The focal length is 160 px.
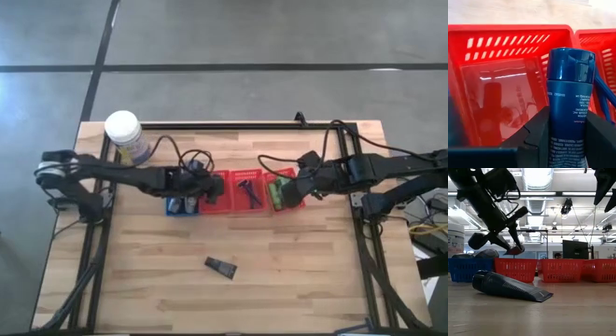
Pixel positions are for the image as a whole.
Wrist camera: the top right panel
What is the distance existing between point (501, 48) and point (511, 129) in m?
0.093

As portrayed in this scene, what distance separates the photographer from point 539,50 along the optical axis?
0.197 meters

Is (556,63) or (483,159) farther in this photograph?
(556,63)

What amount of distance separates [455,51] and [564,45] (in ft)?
0.357

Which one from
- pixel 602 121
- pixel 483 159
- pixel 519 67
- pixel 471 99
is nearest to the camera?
pixel 483 159

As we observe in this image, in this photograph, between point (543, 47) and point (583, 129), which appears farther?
point (543, 47)

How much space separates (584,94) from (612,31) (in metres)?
0.155

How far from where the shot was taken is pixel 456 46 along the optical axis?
0.137 metres

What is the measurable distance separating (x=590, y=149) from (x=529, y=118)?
0.128 m

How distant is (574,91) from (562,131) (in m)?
0.022

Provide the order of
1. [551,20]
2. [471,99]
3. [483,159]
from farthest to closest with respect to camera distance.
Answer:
[551,20] → [471,99] → [483,159]

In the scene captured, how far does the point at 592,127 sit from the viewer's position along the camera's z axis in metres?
0.076

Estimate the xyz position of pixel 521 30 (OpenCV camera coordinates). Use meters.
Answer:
(-0.009, -0.047, 0.142)

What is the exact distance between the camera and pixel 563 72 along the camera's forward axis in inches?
3.21

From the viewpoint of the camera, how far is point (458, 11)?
17.9 cm

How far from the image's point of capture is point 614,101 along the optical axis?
0.735ft

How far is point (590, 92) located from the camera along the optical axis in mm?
86

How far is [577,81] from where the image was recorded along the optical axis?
0.081m

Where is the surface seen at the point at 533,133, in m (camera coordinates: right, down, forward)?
(0.001, 0.021, 0.068)

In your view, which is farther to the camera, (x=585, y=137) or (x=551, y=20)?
(x=551, y=20)

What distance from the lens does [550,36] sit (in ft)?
0.548

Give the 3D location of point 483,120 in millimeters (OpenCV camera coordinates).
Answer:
(-51, 40, 177)

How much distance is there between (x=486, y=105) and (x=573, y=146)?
12.2 centimetres
